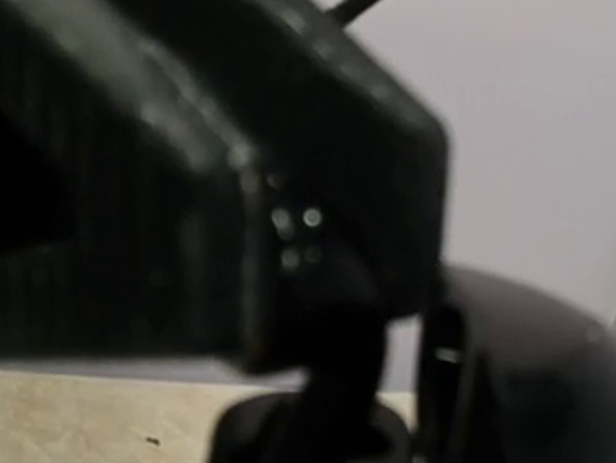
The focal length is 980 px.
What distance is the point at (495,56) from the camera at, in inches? 32.3 inches
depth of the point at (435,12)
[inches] 30.9 inches
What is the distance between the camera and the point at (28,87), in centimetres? 7.6 centimetres
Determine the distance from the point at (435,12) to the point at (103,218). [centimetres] 74.3 centimetres
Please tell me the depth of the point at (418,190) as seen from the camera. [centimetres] 7.7 centimetres
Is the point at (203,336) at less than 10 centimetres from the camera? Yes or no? yes
